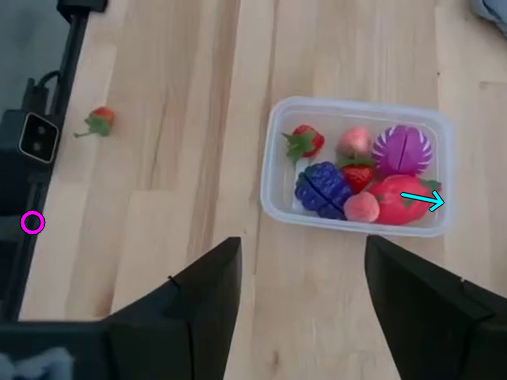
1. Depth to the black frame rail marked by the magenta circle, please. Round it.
It's roughly 37 centimeters from the lens.
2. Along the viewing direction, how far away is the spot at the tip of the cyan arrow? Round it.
Maybe 30 centimeters.
